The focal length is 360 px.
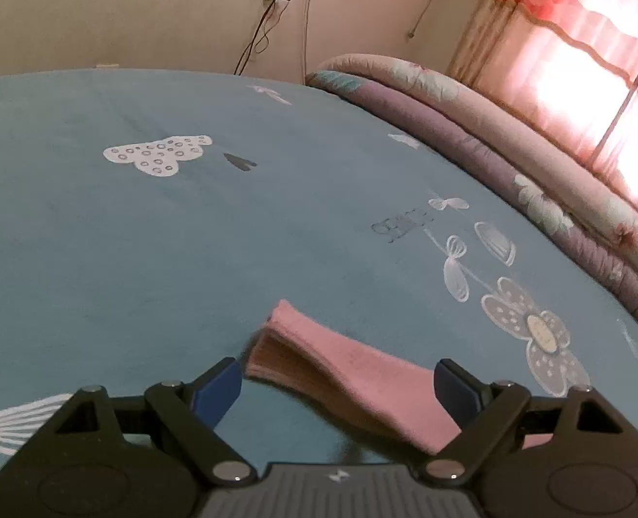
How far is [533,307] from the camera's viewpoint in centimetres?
39.6

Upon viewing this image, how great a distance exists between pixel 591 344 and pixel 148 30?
1355 mm

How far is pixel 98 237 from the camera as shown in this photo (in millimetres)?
213

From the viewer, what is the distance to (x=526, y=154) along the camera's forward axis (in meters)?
0.742

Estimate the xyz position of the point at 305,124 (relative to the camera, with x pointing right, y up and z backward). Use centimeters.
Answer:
(-2.3, 22.4, -57.5)

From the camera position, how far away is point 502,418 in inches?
2.82

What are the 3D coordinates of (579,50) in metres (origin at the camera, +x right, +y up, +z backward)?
(1.546, 1.302, -1.501)

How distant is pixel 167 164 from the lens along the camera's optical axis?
1.035 ft

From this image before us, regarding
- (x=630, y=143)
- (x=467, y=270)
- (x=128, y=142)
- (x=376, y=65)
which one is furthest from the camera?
(x=630, y=143)

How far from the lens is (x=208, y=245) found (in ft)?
0.830

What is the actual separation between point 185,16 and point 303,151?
3.058ft

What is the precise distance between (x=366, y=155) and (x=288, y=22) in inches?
43.06

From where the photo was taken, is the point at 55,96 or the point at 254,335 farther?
the point at 55,96

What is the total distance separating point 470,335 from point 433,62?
235.9cm

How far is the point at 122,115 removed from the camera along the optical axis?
1.183 ft

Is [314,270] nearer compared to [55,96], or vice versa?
[314,270]

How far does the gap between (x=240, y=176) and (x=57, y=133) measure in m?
0.205

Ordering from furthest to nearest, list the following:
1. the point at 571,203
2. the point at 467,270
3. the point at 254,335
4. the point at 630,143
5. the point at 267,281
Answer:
the point at 630,143, the point at 571,203, the point at 467,270, the point at 267,281, the point at 254,335

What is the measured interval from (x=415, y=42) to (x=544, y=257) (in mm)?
2004

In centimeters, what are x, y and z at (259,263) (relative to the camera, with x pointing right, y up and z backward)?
(-4.3, -0.3, -25.9)

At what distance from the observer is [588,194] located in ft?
2.194

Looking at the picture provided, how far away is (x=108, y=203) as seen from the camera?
0.794ft

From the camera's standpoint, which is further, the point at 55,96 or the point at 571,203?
the point at 571,203
